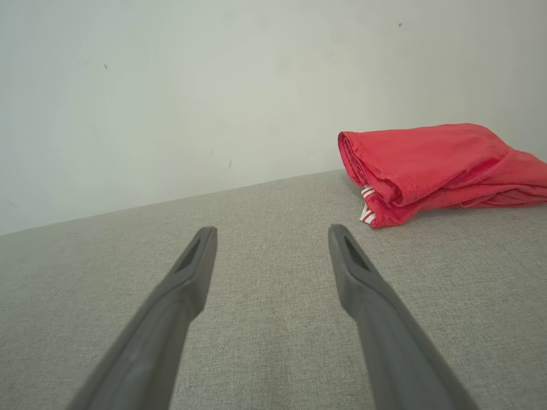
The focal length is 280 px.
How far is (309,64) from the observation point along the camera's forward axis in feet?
1.864

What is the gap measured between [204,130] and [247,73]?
0.483 feet

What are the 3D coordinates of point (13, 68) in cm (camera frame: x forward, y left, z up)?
(58.7, 53.2, 28.0)

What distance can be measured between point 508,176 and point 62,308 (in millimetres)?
458

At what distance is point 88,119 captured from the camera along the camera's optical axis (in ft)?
2.051

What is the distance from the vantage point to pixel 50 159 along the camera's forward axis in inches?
26.05

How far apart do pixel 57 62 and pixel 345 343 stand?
0.730 meters

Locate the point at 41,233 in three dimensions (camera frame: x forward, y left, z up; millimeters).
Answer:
(464, 383, -48)

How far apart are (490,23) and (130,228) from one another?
28.77 inches

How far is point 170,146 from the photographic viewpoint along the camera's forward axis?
643 millimetres

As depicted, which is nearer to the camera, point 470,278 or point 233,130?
point 470,278

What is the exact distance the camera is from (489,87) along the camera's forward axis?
567 mm

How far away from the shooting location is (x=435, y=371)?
52mm

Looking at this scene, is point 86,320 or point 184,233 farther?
point 184,233

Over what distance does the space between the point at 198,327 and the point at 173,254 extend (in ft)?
0.384

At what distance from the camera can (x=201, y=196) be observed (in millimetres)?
483

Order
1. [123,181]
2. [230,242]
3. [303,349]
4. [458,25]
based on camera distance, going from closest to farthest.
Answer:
[303,349]
[230,242]
[458,25]
[123,181]

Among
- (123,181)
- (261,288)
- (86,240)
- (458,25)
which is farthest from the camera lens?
(123,181)

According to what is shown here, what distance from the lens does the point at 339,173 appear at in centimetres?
45.9

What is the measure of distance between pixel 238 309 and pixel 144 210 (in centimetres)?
31.2

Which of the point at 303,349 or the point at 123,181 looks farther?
the point at 123,181

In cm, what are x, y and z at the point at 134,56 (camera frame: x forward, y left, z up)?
(57.4, 27.2, 29.0)

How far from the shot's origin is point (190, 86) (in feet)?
1.944
